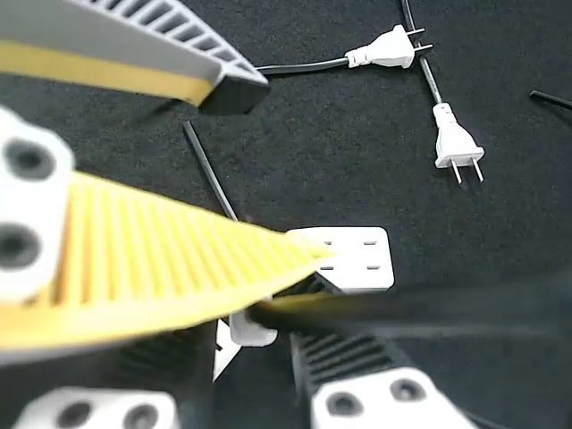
> Estimate depth: the surface at (444, 128). Roughly is fine.
about 0.24m
> Estimate depth: the surface at (490, 110). Roughly is fine.
about 0.25m
> Estimate depth: the surface at (242, 233). Roughly is fine.
about 0.08m
> Estimate depth: the surface at (59, 135). Roughly is fine.
about 0.21m
> Estimate depth: the surface at (284, 395). Roughly is fine.
about 0.18m
> Estimate depth: the surface at (340, 55). Roughly is fine.
about 0.25m
